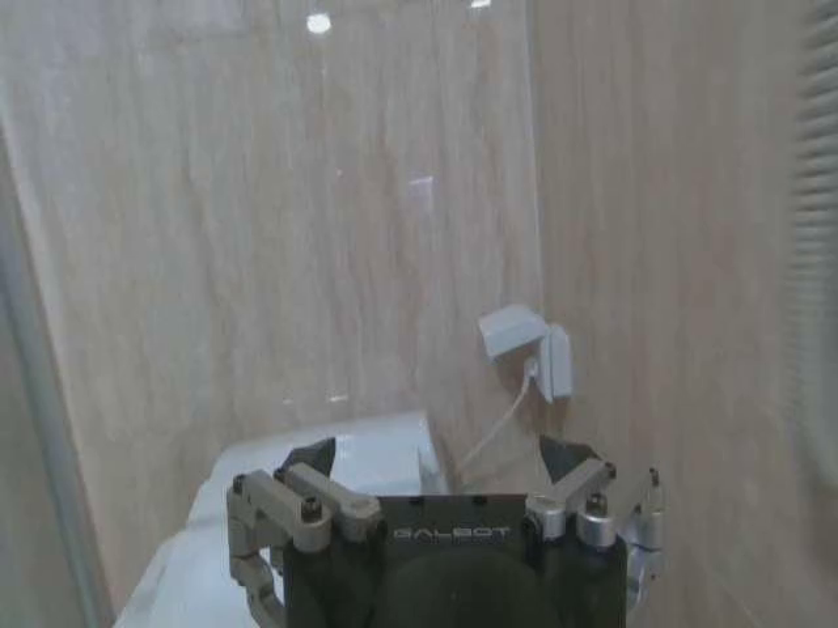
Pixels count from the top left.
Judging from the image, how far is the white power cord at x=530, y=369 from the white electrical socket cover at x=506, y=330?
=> 3.7 in
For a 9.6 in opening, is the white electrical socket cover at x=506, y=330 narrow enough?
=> yes
